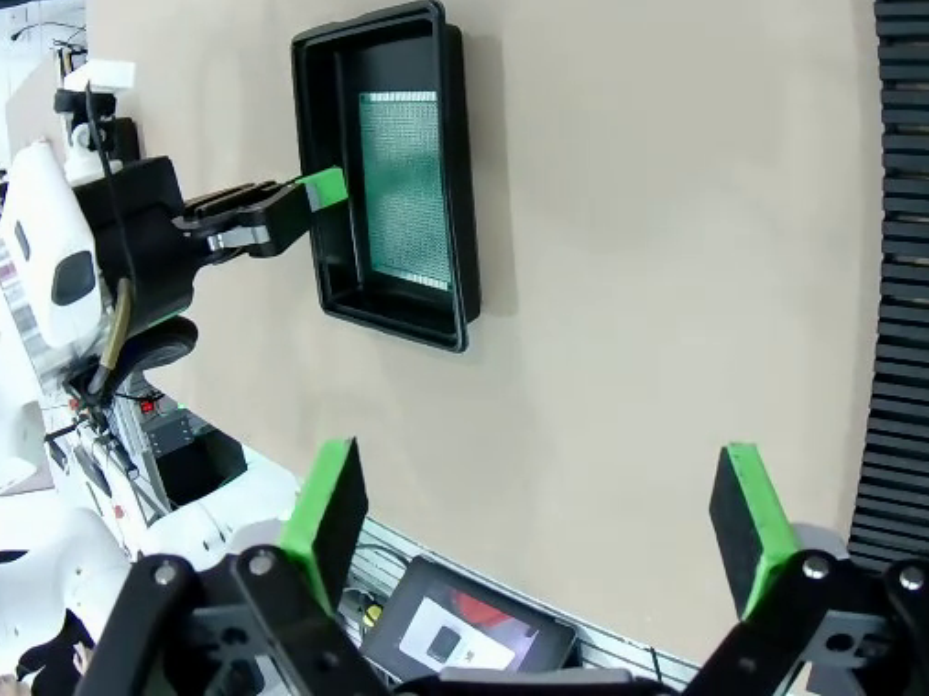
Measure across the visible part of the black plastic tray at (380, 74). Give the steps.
Real size ≈ 19.0 cm
Edge pixels: (374, 13), (397, 335)
Apparent size = √((397 - 374)² + (335 - 13)²) = 323 px
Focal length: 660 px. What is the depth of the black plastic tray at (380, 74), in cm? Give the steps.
Distance from the camera = focal length × real size / apparent size = 660 × 19.0 / 323 = 38.8 cm
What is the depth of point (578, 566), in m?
0.39
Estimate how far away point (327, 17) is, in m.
0.41
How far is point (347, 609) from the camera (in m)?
0.89
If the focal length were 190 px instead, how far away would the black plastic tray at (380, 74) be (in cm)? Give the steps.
Distance from the camera = focal length × real size / apparent size = 190 × 19.0 / 323 = 11.2 cm
